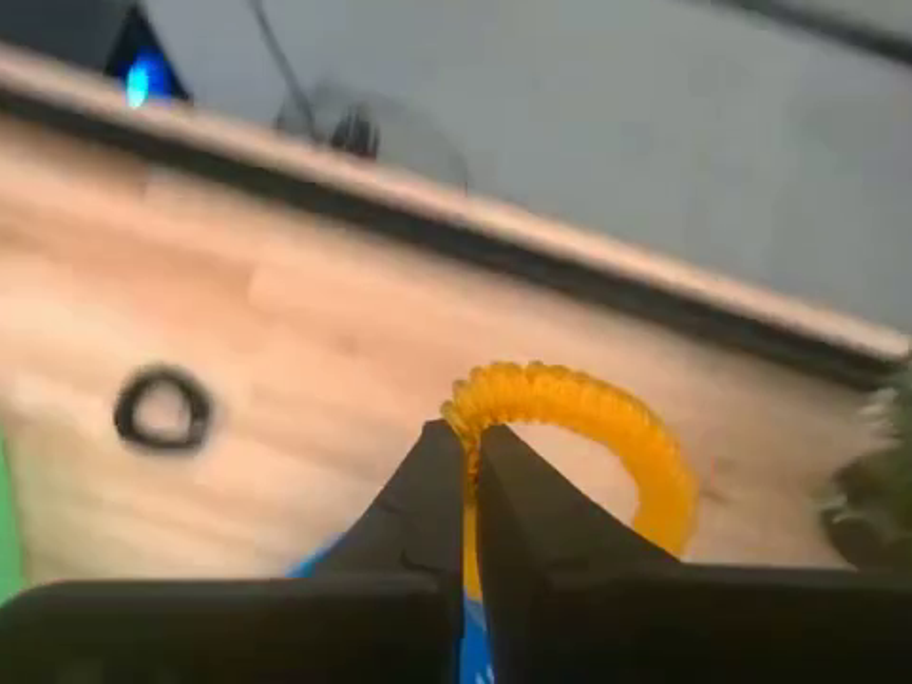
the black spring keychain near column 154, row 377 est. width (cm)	5.0
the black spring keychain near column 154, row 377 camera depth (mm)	341
